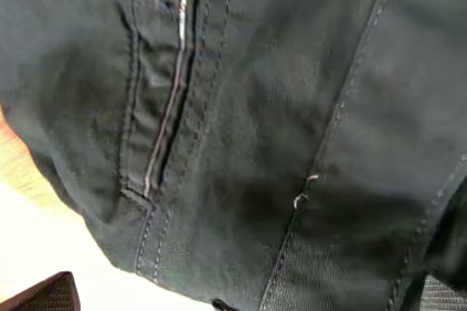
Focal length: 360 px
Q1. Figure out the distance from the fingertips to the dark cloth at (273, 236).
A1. Approximately 0.028 m.

